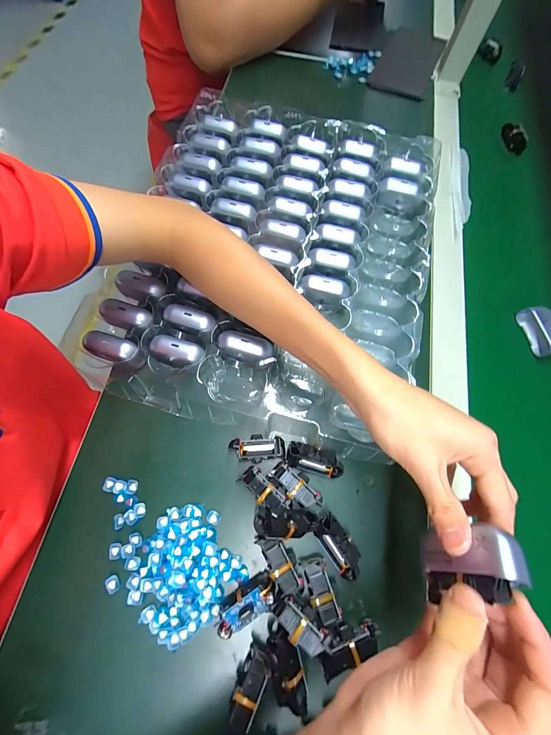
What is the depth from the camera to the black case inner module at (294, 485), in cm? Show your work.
Edges: (274, 466), (319, 507)
Physical size across the line of sight: about 5.8 cm
Size in pixels = sqrt((319 - 274)^2 + (507 - 466)^2) = 61 px
Focal length: about 300 px
Depth = focal length * physical size / size in pixels = 300 * 5.8 / 61 = 28.5 cm
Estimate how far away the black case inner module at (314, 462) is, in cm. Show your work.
Edges: (286, 452), (343, 468)
Physical size across the line of sight: about 5.8 cm
Size in pixels = sqrt((343 - 286)^2 + (468 - 452)^2) = 59 px
Depth = focal length * physical size / size in pixels = 300 * 5.8 / 59 = 29.5 cm
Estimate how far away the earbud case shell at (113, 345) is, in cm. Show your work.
Edges: (82, 338), (134, 355)
Physical size across the line of sight: about 5.6 cm
Size in pixels = sqrt((134 - 82)^2 + (355 - 338)^2) = 55 px
Depth = focal length * physical size / size in pixels = 300 * 5.6 / 55 = 30.5 cm
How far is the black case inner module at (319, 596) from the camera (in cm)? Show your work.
Edges: (307, 557), (331, 628)
Physical size across the line of sight: about 6.5 cm
Size in pixels = sqrt((331 - 307)^2 + (628 - 557)^2) = 75 px
Depth = focal length * physical size / size in pixels = 300 * 6.5 / 75 = 26.0 cm
